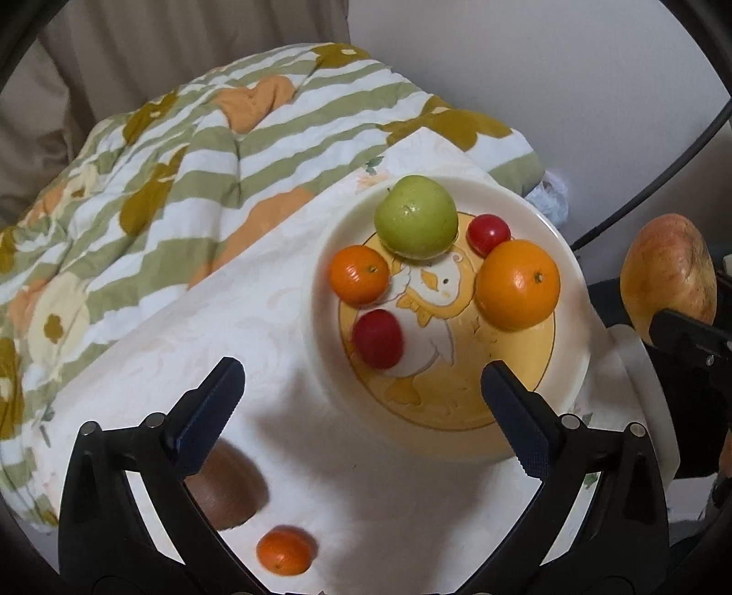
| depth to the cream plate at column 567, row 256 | 17 centimeters |
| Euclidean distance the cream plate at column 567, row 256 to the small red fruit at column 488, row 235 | 7 centimeters |
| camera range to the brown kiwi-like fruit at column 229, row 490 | 11 centimeters |
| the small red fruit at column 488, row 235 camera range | 18 centimeters |
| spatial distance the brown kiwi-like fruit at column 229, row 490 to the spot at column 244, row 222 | 39 centimeters |
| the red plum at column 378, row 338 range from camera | 15 centimeters |
